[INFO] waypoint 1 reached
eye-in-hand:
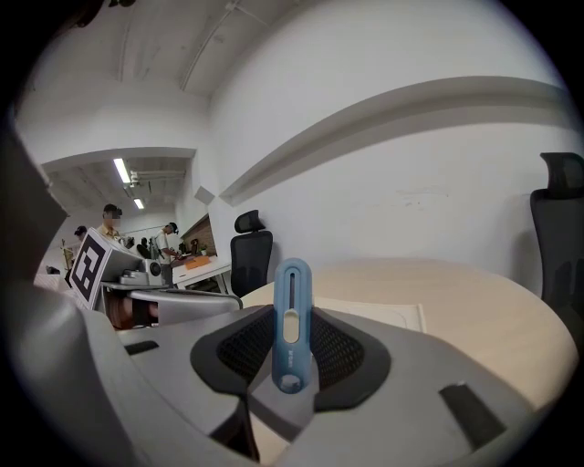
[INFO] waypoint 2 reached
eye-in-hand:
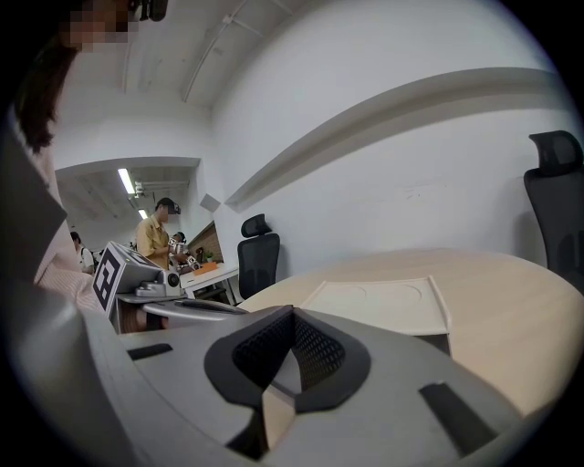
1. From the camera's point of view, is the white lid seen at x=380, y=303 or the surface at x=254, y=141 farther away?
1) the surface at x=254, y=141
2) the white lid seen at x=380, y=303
1
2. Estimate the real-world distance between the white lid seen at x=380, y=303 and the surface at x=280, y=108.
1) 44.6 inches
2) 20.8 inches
1
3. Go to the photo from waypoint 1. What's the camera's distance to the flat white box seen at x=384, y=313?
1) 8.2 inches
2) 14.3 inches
1
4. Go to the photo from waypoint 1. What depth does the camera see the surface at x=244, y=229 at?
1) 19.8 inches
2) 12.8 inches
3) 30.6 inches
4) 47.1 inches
4
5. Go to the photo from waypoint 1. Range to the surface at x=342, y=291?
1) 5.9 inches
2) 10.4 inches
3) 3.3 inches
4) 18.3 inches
4
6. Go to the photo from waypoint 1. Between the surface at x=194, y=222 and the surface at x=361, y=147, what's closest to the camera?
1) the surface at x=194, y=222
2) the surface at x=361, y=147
2
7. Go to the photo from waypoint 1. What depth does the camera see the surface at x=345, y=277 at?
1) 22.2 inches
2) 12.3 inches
1
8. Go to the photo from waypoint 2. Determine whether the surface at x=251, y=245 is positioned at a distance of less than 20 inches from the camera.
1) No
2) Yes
1
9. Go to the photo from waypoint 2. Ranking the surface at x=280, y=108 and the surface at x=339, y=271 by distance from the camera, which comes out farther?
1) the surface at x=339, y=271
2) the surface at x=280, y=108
2
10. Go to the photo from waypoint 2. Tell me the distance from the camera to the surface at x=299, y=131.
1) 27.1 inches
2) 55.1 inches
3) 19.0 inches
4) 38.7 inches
1
